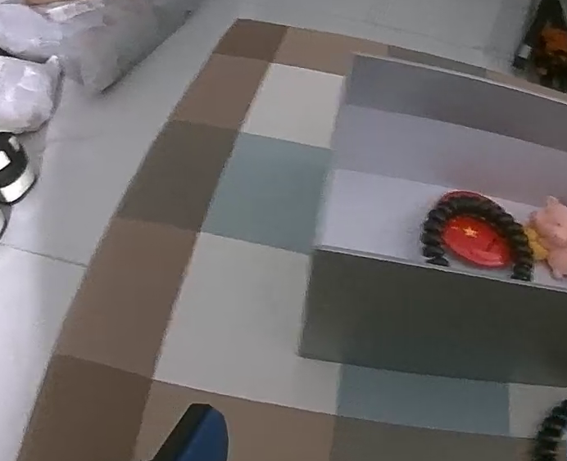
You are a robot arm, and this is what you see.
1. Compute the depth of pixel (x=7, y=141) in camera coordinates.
70.8 cm
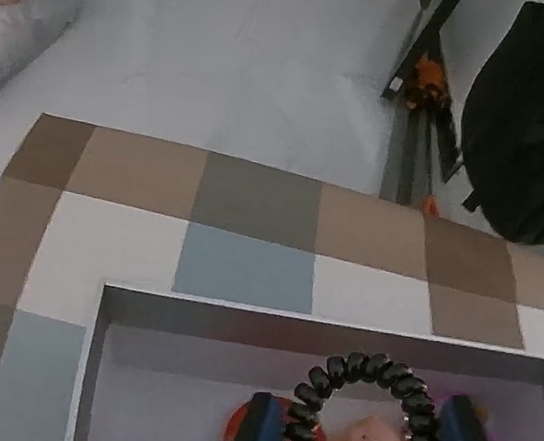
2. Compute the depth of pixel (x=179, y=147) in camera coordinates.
24.8 cm
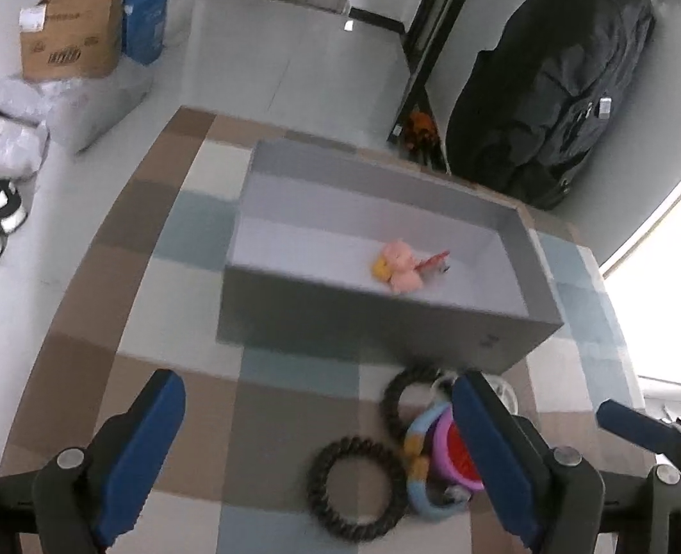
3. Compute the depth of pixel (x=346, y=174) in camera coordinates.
23.2 cm
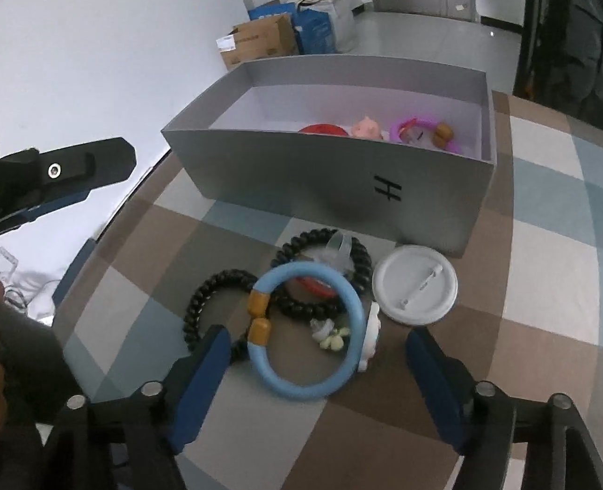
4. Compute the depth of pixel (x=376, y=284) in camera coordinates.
13.3 cm
